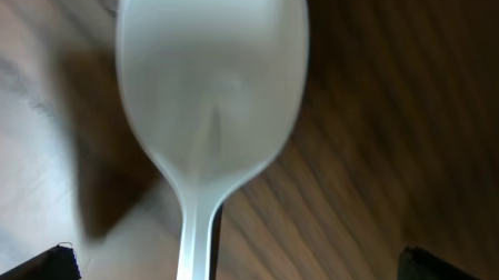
**Question:** to reach the spoon the gripper should move how much each direction in its frame
Answer in a sentence.
**Answer:** To bring the fingertips to the spoon, the gripper must move 0.3 centimetres to the left, 6.3 centimetres up and 0.3 centimetres forward.

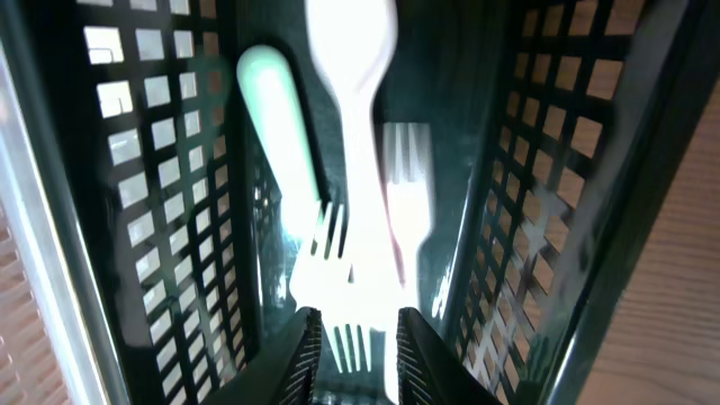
**Question:** to reach the black basket located at (556, 86) the gripper should move how much each direction in its frame
Answer in a sentence.
**Answer:** To bring the fingertips to the black basket located at (556, 86), the gripper must move 5.3 centimetres to the right, 5.9 centimetres up and 2.9 centimetres forward.

